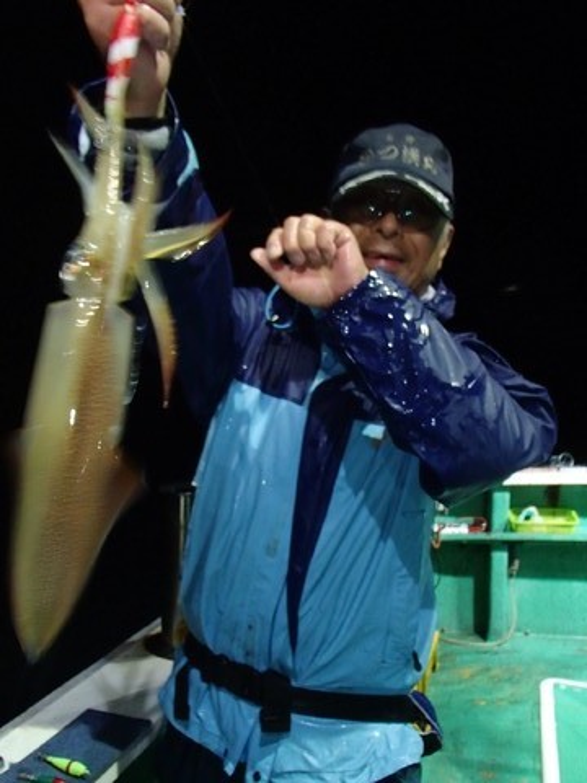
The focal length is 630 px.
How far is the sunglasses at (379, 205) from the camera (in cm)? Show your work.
Edges: (332, 205), (446, 219)
Physical size ~ 17.8 cm
Apparent size = sqrt((446 - 332)**2 + (219 - 205)**2) = 115 px
Depth = focal length * physical size / apparent size = 630 * 17.8 / 115 = 97.5 cm
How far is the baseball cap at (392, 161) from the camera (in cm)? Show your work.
Edges: (333, 178), (453, 177)
Physical size ~ 18.2 cm
Apparent size = sqrt((453 - 333)**2 + (178 - 177)**2) = 120 px
Depth = focal length * physical size / apparent size = 630 * 18.2 / 120 = 95.5 cm
